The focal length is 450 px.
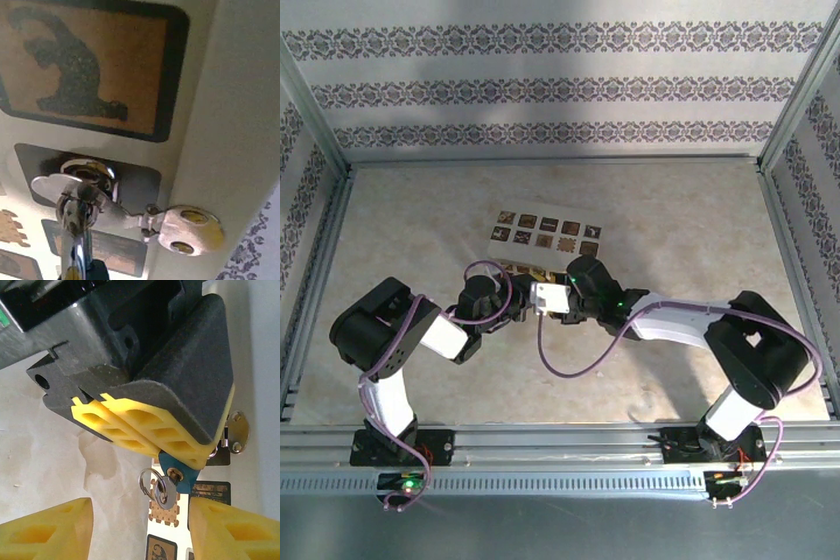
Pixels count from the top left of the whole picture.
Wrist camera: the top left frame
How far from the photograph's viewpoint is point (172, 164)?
2.95 inches

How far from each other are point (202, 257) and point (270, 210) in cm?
69.3

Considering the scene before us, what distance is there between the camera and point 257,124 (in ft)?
0.21

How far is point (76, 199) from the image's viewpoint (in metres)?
0.08

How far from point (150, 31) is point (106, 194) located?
3.9 cm

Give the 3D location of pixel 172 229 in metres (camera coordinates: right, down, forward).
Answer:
(0.006, 0.018, 0.093)

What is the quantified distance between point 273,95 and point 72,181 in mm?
40

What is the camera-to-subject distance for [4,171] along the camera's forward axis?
0.09 m

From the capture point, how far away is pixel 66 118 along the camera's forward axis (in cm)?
7.1

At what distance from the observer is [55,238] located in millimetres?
117

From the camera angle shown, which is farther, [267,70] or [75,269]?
[75,269]

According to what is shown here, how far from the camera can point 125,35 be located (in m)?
0.06

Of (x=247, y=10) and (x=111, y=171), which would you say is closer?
(x=247, y=10)

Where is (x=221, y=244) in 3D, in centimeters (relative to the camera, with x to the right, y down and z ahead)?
(1.6, 2.1, 9.4)

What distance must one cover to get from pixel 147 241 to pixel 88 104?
0.04 meters

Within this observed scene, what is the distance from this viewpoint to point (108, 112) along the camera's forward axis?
6.8 centimetres
